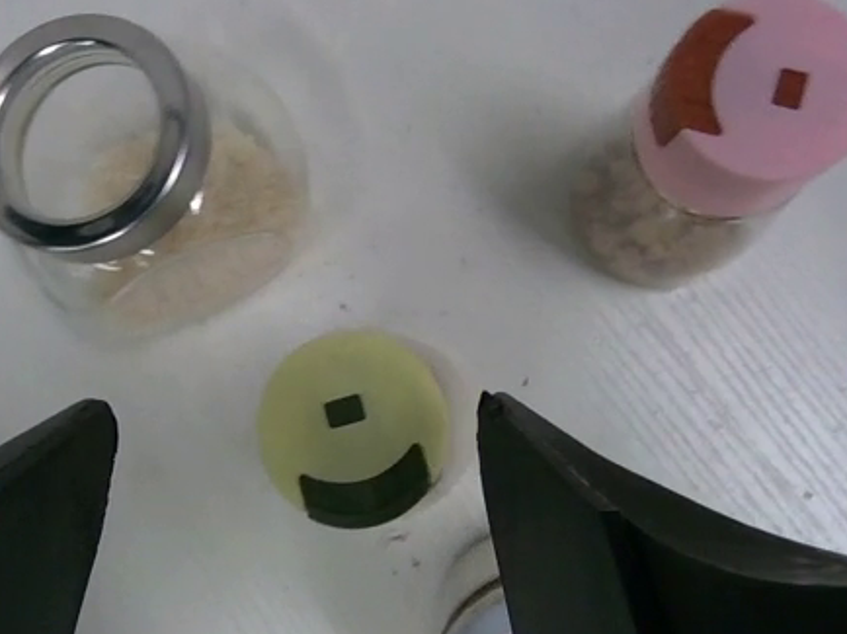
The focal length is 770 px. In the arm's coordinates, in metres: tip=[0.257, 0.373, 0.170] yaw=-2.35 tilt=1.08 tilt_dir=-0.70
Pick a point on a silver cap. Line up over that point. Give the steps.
Silver cap: pixel (176, 188)
Where the gripper would land: (326, 423)
Error right in the image ≈ -0.039 m
Error up in the image ≈ 0.062 m
Image right, in the arm's axes = (cos(yaw), sin(yaw)) = (cos(-2.35), sin(-2.35)) = (-0.703, -0.711)
Image up, in the arm's axes = (-sin(yaw), cos(yaw)) = (0.711, -0.703)
Move = error right × image right + error up × image up = -0.039 × (-0.703, -0.711) + 0.062 × (0.711, -0.703) = (0.071, -0.016) m
Target = tip + move = (0.257, 0.373) + (0.071, -0.016) = (0.328, 0.357) m
Distance to move = √(0.071² + (-0.016)²) = 0.073 m
Lined up before the move (within 0.02 m)? 0.073 ≥ 0.02, so no
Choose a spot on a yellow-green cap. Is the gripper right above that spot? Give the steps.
Yellow-green cap: pixel (356, 428)
Where the gripper would land: (326, 423)
Error right in the image ≈ 0.007 m
Error up in the image ≈ -0.001 m
Image right, in the arm's axes = (cos(yaw), sin(yaw)) = (cos(-2.35), sin(-2.35)) = (-0.703, -0.711)
Image up, in the arm's axes = (-sin(yaw), cos(yaw)) = (0.711, -0.703)
Move = error right × image right + error up × image up = 0.007 × (-0.703, -0.711) + (-0.001) × (0.711, -0.703) = (-0.006, -0.004) m
Target = tip + move = (0.257, 0.373) + (-0.006, -0.004) = (0.251, 0.369) m
Distance to move = √((-0.006)² + (-0.004)²) = 0.007 m
Lined up (within 0.02 m)? 0.007 < 0.02, so yes
